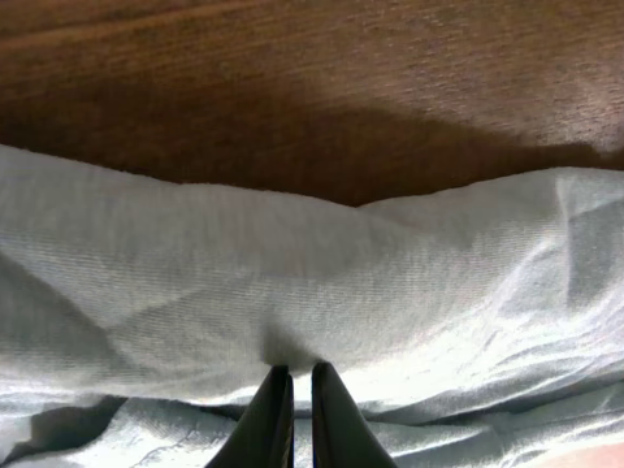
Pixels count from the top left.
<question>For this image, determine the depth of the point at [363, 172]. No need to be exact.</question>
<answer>10 cm.</answer>
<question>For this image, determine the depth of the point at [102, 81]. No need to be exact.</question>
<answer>8 cm.</answer>
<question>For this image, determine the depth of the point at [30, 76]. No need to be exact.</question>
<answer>8 cm.</answer>
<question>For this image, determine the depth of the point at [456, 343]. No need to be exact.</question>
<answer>11 cm.</answer>
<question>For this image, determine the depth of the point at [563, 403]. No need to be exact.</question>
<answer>16 cm.</answer>
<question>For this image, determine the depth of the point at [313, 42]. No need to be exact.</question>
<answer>9 cm.</answer>
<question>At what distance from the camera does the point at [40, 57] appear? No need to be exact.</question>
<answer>8 cm.</answer>
